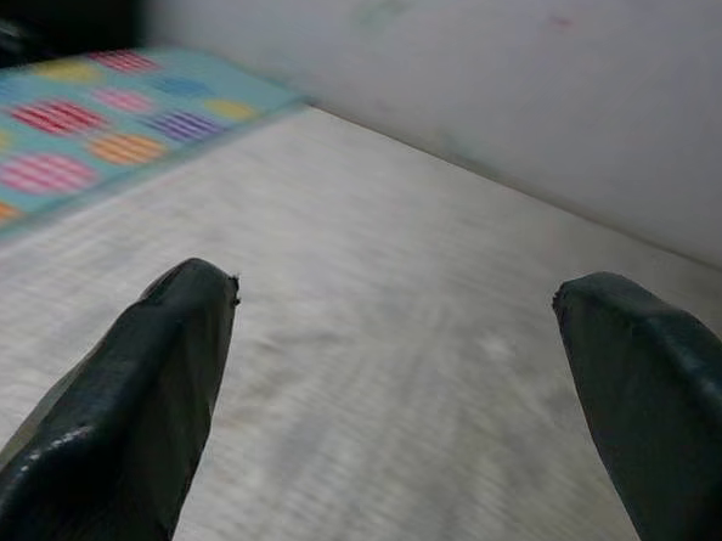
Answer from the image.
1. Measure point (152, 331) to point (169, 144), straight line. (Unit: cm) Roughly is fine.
roughly 100 cm
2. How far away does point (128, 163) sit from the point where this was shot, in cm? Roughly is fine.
roughly 90 cm
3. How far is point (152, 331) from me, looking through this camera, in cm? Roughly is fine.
roughly 7 cm
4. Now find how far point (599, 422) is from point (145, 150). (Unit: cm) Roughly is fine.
roughly 100 cm
